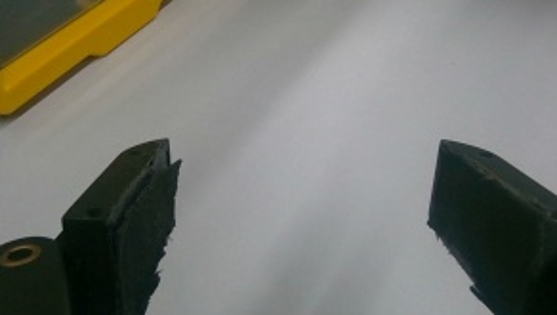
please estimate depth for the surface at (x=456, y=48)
0.285 meters

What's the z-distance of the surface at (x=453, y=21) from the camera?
0.300 meters

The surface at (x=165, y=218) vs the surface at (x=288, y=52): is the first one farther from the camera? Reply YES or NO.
NO

